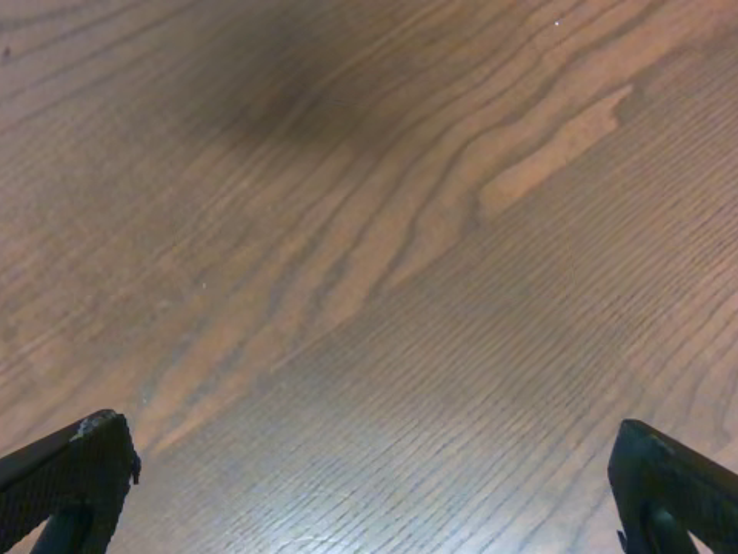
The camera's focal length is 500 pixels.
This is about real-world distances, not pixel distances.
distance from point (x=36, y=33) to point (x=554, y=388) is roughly 360 millimetres
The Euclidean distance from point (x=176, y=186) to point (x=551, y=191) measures 215 millimetres.
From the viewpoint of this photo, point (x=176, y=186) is 280 millimetres away.
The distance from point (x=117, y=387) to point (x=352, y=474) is 137 millimetres.
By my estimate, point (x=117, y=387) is 270 millimetres from the camera.
